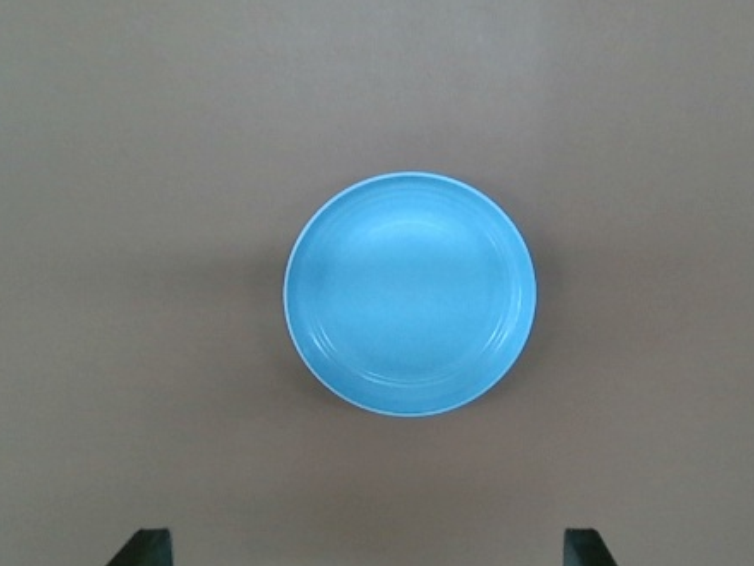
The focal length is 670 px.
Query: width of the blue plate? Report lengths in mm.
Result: Roughly 196 mm
